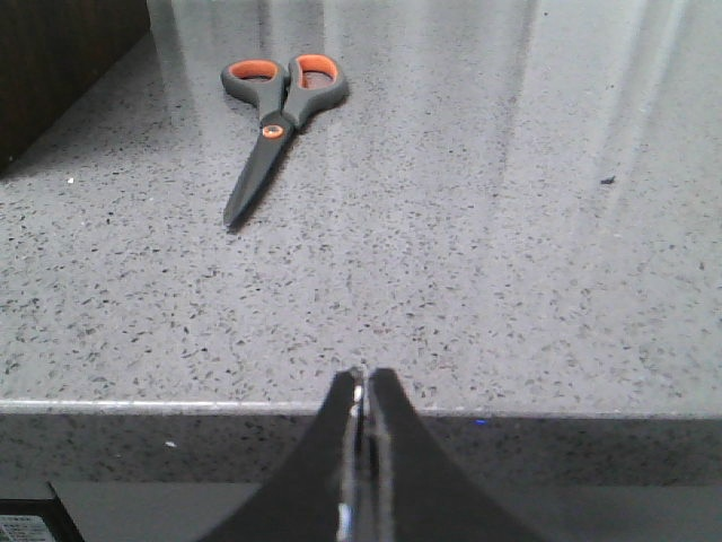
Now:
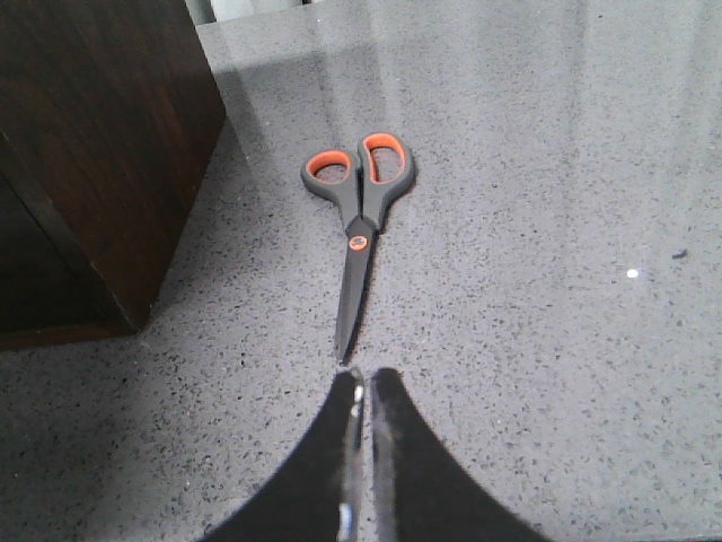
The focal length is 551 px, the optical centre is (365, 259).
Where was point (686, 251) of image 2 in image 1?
[614, 179]
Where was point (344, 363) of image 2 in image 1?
[232, 231]
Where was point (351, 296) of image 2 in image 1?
[254, 174]
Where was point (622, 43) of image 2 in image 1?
[564, 33]
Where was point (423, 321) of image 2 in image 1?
[332, 206]
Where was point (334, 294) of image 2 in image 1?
[235, 175]
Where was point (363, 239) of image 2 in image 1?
[279, 129]
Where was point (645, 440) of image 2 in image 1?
[562, 323]
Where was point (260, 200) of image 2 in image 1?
[169, 93]
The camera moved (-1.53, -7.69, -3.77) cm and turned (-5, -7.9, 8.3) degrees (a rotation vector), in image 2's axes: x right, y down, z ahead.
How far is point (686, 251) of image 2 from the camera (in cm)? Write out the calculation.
Match in image 1: (614, 179)
Lens distortion: small
Without the rotation = (614, 179) rotated by (5, 7.9, -8.3) degrees = (699, 76)
Shift in y = 76 − 251 = -175 px
Pixels from centre = 76 − 259 = -183 px
Depth = (focal length × move down − pixels from centre × move ahead) ÷ shift = (551 × (-7.69) − (-183) × (-3.77)) ÷ (-175) = (-4237.19 − 689.91) ÷ (-175) = -4927.1 ÷ (-175) = 28.2 cm
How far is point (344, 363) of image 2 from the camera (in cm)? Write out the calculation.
Match in image 1: (232, 231)
Lens distortion: small
Without the rotation = (232, 231) rotated by (5, 7.9, -8.3) degrees = (303, 198)
Shift in y = 198 − 363 = -165 px
Pixels from centre = 198 − 259 = -61 px
Depth = (focal length × move down − pixels from centre × move ahead) ÷ shift = (551 × (-7.69) − (-61) × (-3.77)) ÷ (-165) = (-4237.19 − 229.97) ÷ (-165) = -4467.16 ÷ (-165) = 27.1 cm
